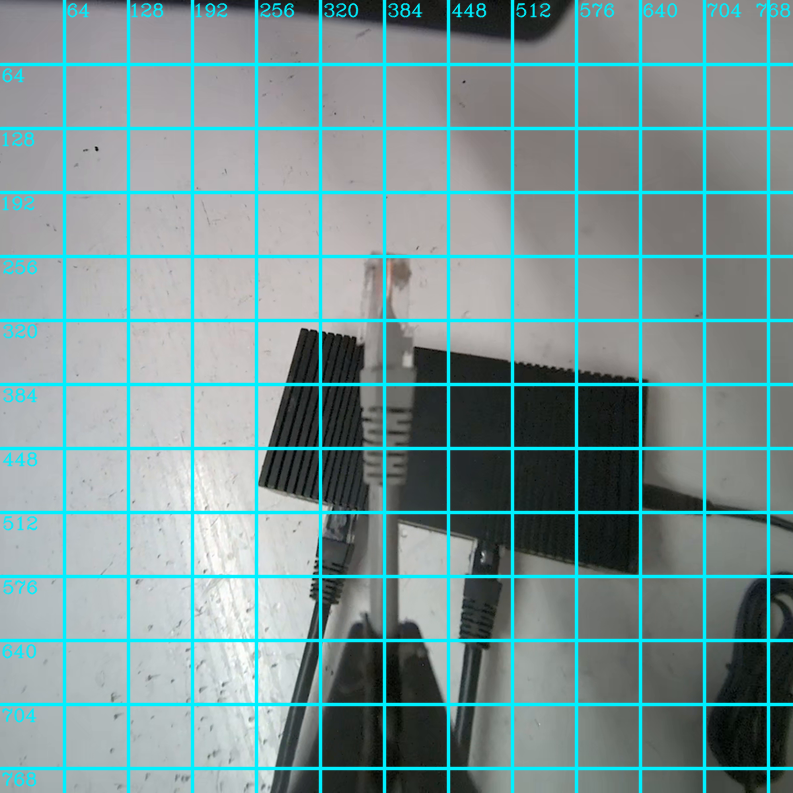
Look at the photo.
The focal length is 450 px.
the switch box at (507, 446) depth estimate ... 6.5 inches
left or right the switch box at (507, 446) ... Right
